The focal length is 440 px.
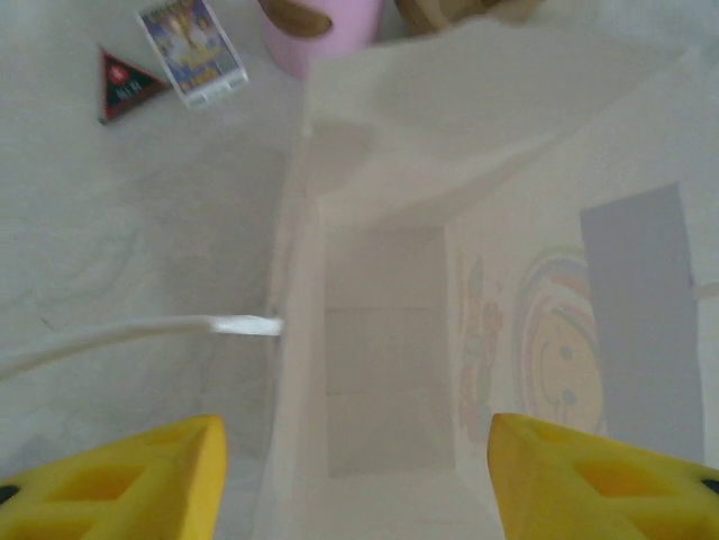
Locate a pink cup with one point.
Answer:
(326, 52)

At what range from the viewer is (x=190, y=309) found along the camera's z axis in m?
0.37

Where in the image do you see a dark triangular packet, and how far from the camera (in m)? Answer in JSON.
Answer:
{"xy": [127, 84], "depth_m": 0.376}

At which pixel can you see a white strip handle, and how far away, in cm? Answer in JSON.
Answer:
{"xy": [146, 330], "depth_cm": 36.7}

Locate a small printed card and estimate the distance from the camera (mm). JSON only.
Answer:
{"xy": [191, 45], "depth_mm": 371}

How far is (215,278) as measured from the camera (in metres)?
0.37

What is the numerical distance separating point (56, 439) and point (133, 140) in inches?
10.09

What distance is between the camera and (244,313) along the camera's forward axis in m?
0.37

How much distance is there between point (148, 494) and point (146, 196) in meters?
0.36

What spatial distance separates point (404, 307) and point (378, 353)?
0.150ft

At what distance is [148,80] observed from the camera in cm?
37.7

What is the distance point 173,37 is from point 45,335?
0.27 meters

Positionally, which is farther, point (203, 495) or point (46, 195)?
point (46, 195)

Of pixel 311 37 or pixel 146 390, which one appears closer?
pixel 311 37

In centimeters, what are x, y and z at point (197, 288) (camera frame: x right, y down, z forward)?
(-13.2, 1.4, 37.2)

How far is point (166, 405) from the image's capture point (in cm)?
36.3

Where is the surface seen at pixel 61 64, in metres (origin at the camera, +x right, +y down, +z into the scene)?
(-0.255, -0.180, 0.381)

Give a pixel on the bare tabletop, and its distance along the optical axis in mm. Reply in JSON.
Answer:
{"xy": [135, 225], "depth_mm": 373}

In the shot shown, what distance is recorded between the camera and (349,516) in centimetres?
35.6

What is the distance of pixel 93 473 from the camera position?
0.229 ft

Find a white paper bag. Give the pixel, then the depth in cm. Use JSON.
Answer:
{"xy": [388, 338], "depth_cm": 37.8}

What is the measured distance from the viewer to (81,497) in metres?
0.07

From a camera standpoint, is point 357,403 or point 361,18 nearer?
point 361,18
